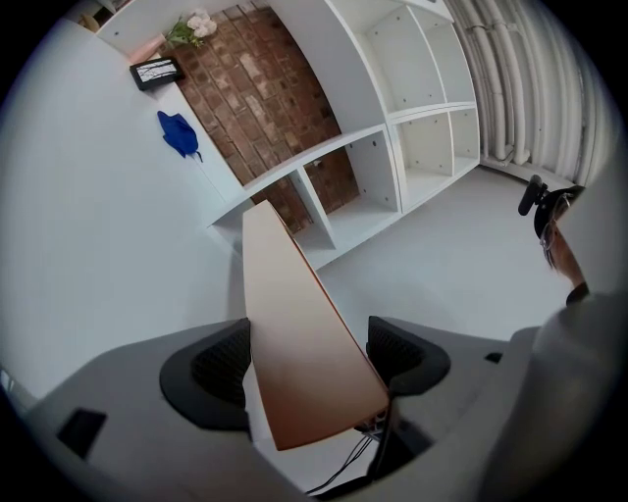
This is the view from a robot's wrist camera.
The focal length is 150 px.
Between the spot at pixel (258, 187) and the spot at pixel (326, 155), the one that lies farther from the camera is the spot at pixel (326, 155).
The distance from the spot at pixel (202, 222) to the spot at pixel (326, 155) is 52 centimetres.
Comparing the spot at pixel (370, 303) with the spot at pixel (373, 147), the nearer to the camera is the spot at pixel (373, 147).
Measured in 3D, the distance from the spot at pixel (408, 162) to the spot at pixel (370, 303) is 69 centimetres.
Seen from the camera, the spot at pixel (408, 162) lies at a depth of 58 centimetres.
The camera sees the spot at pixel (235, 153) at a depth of 45 centimetres.
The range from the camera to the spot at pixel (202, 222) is 29 centimetres.
